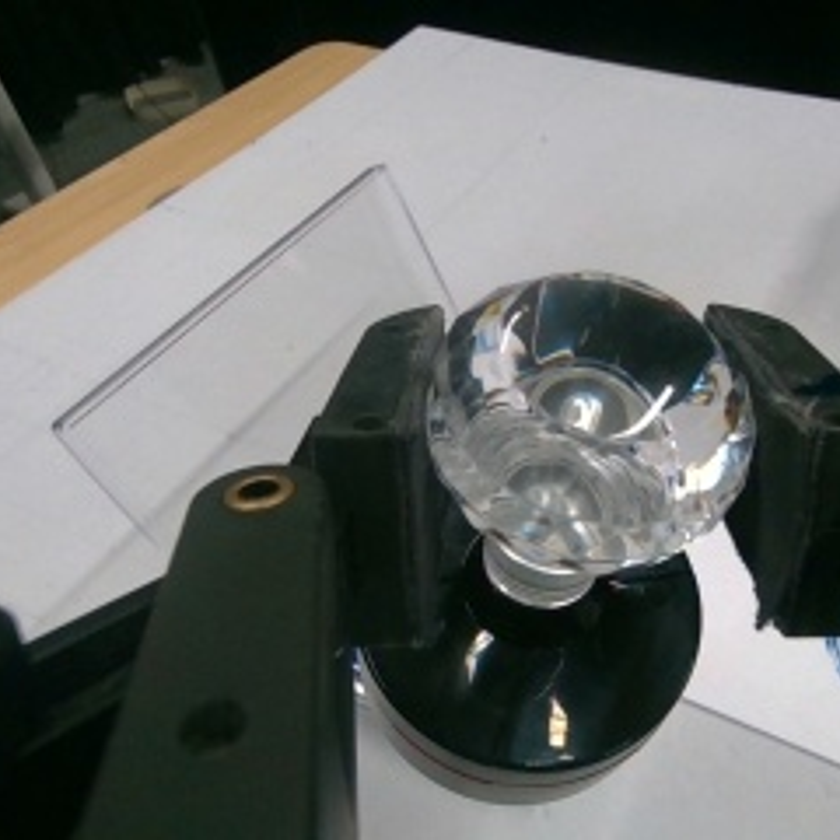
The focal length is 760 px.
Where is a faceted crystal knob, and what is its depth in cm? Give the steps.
Location: (589, 411)
Edge pixels: (451, 487), (721, 356)
Apparent size = √((721 − 451)² + (487 − 356)²) = 300 px
Actual size ≈ 3.9 cm
Depth = focal length × actual size ÷ apparent size = 760 × 3.9 ÷ 300 = 9.9 cm
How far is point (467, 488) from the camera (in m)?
0.090
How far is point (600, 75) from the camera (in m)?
0.532
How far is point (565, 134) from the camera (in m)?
0.471
